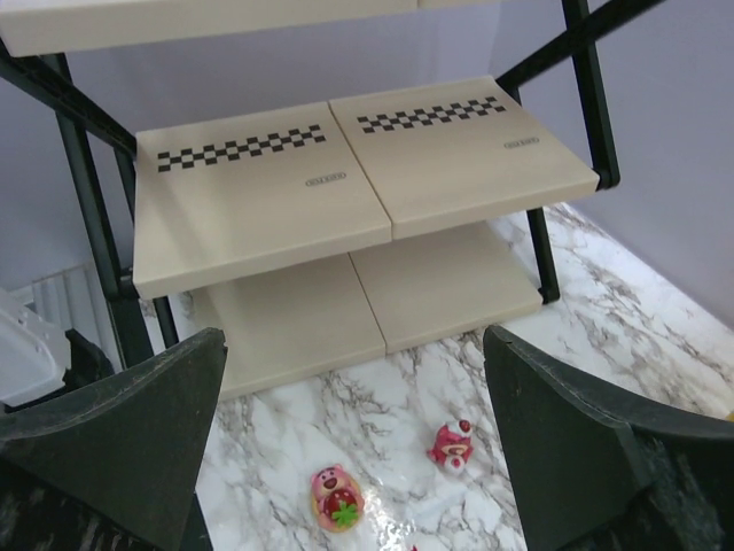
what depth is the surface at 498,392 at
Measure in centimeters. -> 13.0 centimeters
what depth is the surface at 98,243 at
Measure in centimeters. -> 37.1 centimeters
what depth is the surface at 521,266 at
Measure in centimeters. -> 69.4 centimeters
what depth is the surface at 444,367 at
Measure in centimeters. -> 57.9 centimeters
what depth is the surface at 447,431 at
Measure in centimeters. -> 46.9 centimeters
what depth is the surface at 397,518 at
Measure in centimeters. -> 46.4 centimeters
